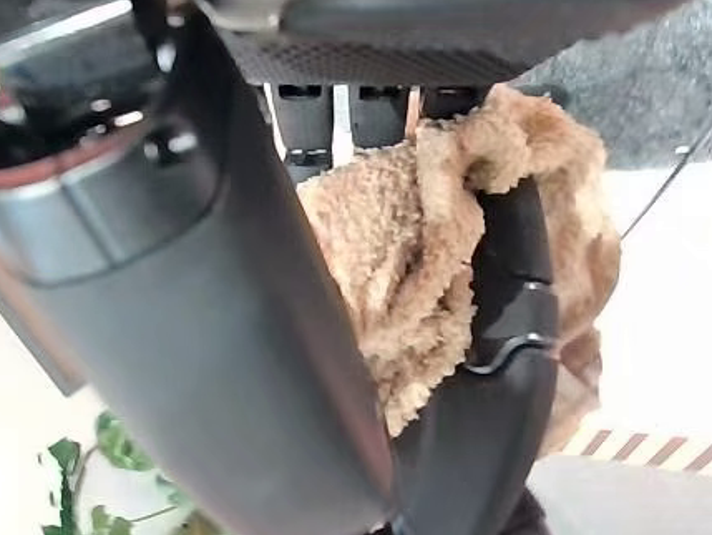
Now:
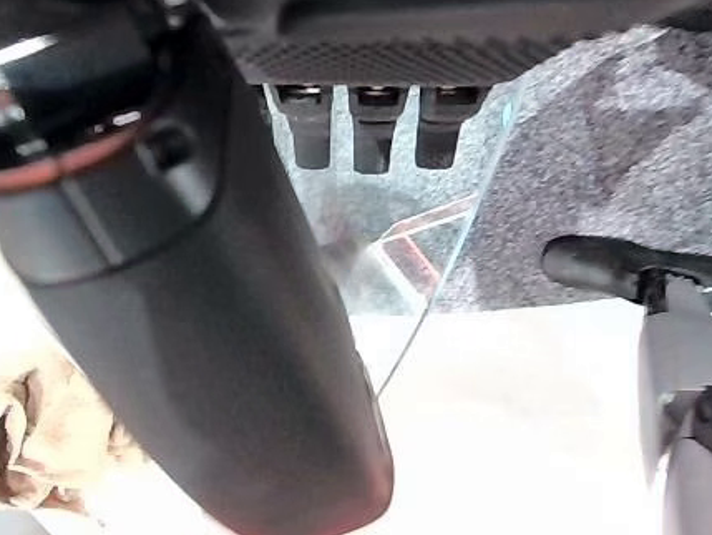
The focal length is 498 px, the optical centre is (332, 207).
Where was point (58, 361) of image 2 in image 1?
hidden
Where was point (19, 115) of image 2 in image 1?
on the gripper
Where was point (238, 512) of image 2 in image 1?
on the gripper
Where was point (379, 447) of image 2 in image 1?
on the gripper
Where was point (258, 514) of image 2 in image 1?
on the gripper
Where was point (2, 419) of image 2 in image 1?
hidden
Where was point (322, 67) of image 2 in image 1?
on the gripper
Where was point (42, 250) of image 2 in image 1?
on the gripper
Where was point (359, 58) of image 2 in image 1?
on the gripper
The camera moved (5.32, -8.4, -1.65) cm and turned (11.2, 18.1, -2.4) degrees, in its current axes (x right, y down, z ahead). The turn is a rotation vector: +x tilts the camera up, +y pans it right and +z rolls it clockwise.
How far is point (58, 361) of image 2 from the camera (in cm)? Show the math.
Same point in image 1: hidden, so can't triangulate
Depth ≈ 44.7 cm
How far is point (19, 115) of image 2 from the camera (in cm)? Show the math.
Same point in image 1: it moves with the camera, so can't triangulate
Depth ≈ 5.6 cm
